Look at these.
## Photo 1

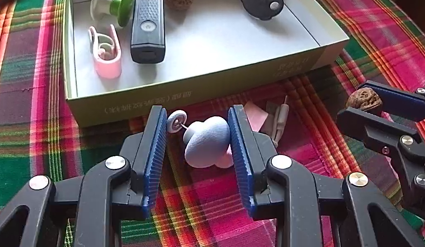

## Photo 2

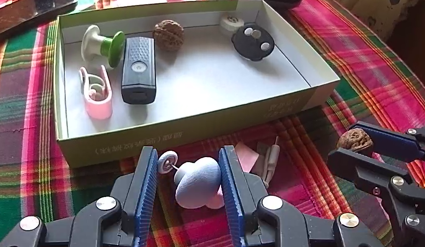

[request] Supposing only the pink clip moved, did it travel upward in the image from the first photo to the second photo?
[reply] no
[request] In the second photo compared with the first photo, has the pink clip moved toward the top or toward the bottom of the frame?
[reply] toward the bottom
